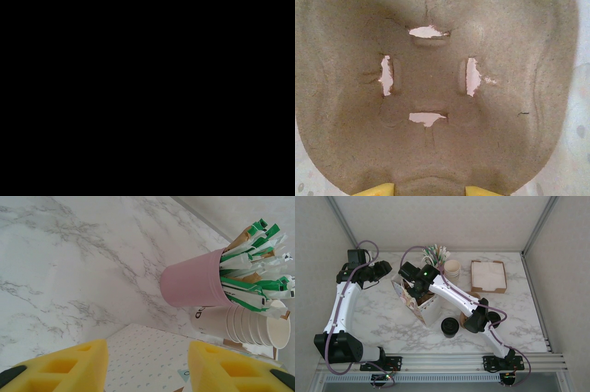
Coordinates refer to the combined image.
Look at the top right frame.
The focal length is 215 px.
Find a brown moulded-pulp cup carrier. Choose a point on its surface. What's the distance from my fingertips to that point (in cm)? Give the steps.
Where the fingertips would meet: at (429, 194), depth ≈ 9.3 cm
Brown moulded-pulp cup carrier: at (429, 84), depth ≈ 11.7 cm
Forward = object depth - fingertip depth = 11.7 - 9.3 = 2.4 cm
Right of the fingertips ≈ 0.0 cm
Down from the fingertips ≈ -5.1 cm
Straight-line distance = sqrt(forward^2 + right^2 + down^2) = sqrt(2.4^2 + 0.0^2 + (-5.1)^2) = 5.6 cm
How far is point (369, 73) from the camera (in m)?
0.103
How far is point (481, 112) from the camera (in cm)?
11.3
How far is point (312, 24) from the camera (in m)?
0.079
